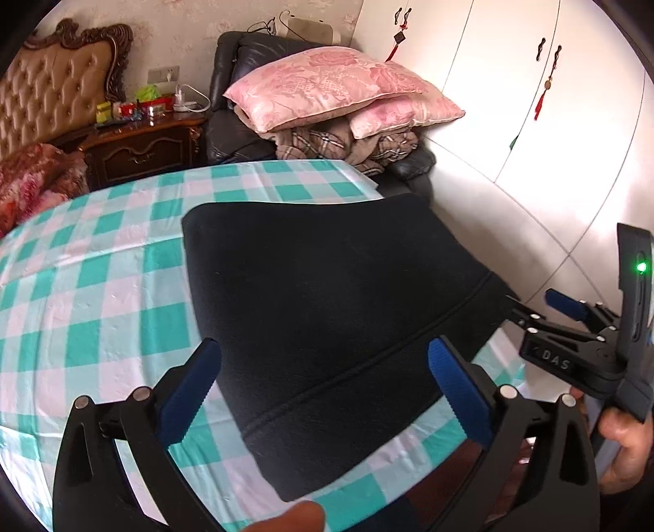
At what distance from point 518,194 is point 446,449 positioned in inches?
36.06

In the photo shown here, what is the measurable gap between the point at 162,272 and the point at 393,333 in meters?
0.269

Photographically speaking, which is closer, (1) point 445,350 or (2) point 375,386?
(1) point 445,350

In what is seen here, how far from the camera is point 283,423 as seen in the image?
0.428 ft

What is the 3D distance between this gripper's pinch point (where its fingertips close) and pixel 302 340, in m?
0.050

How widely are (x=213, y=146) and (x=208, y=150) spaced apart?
0.079ft

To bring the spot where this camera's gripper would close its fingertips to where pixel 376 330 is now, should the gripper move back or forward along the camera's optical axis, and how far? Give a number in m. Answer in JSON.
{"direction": "forward", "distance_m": 0.058}

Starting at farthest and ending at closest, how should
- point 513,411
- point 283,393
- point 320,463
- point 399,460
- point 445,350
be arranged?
point 399,460 > point 283,393 > point 320,463 > point 445,350 > point 513,411

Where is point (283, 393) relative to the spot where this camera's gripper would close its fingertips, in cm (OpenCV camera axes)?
(-2.6, 4.3, 1.4)

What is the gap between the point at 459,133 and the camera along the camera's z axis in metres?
0.835

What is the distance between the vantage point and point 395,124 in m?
0.763

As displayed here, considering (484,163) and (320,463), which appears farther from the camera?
(484,163)

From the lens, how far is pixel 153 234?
0.304 m

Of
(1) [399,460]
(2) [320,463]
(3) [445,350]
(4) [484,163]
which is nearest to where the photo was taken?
(3) [445,350]

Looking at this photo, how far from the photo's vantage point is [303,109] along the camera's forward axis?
0.603 meters

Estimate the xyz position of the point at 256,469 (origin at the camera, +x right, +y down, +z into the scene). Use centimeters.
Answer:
(-5.5, 16.0, 15.0)

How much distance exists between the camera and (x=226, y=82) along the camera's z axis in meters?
0.850

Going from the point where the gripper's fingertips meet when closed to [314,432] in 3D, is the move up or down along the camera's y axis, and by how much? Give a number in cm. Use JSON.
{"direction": "down", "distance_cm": 6.3}

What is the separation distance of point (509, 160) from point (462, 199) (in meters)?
0.278

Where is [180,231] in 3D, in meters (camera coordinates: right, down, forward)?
(-0.209, -0.055, 0.319)

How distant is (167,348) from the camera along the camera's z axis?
8.08 inches

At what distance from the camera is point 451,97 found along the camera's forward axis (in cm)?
79.7

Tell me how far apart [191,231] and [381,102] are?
790 mm

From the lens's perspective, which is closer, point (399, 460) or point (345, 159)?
point (399, 460)

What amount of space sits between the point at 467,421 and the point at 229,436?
18.3 cm

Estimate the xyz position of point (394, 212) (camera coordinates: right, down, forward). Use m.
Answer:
(0.086, -0.071, 0.302)

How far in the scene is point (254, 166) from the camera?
49.2 cm
